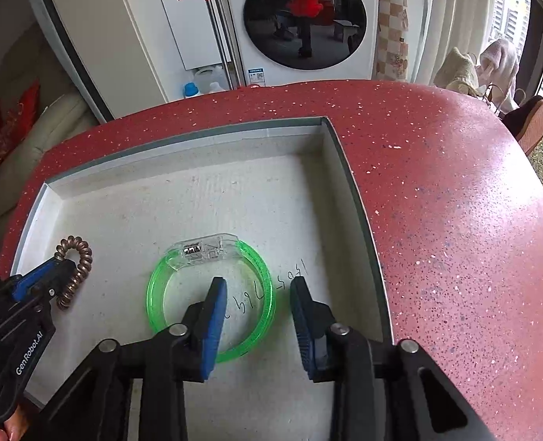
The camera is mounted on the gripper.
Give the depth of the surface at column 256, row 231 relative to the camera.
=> 6.1 inches
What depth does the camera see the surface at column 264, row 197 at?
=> 6.6 inches
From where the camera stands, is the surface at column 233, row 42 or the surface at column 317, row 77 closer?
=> the surface at column 233, row 42
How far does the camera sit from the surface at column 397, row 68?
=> 34.5 inches
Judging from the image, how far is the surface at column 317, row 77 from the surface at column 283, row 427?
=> 45.8 inches
